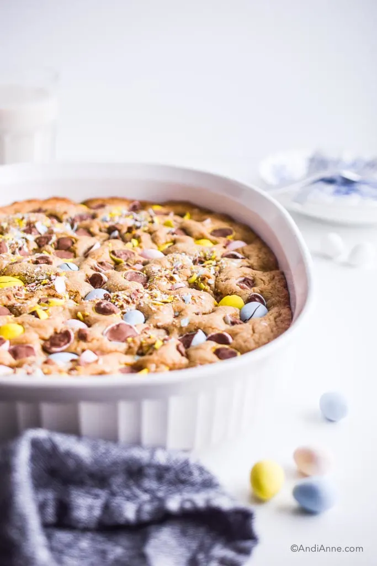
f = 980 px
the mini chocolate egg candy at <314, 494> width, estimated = 0.7 in
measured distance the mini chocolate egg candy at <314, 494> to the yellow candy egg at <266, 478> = 1.0 in
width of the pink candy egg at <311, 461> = 0.8 in
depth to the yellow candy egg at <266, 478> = 20.1 in
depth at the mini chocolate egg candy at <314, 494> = 19.7 in
